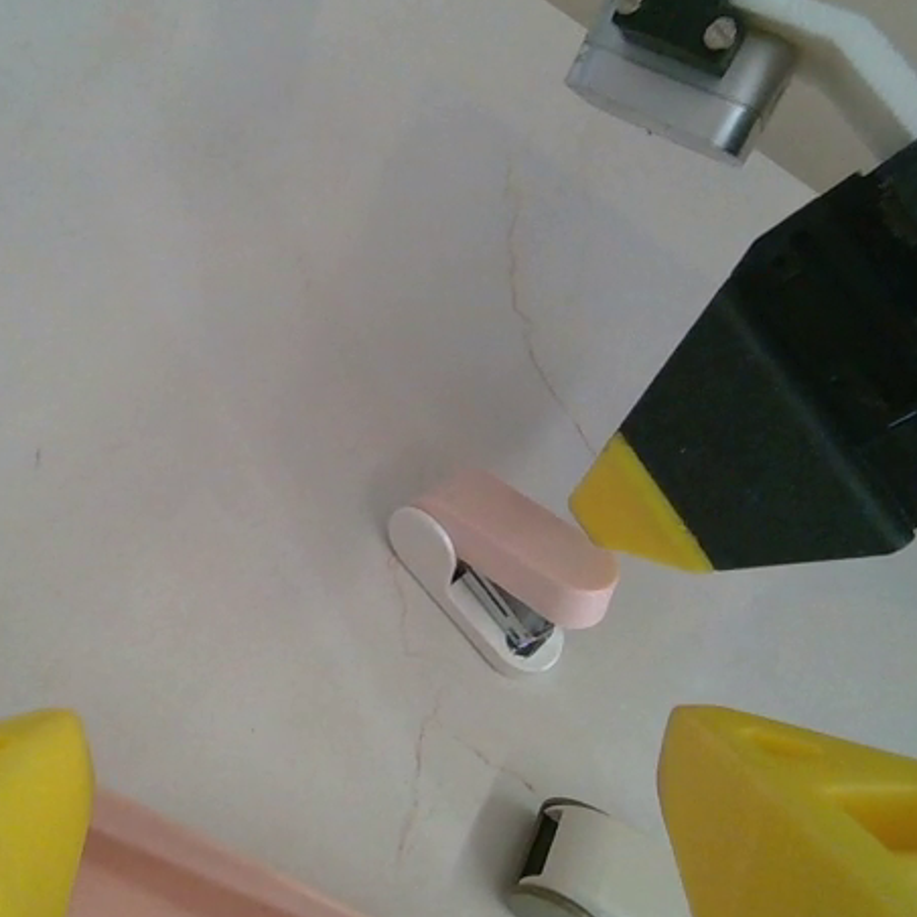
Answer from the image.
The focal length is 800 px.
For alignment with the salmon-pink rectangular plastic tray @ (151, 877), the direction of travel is left.
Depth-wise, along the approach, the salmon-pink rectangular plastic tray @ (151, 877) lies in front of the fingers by 5.5 cm.
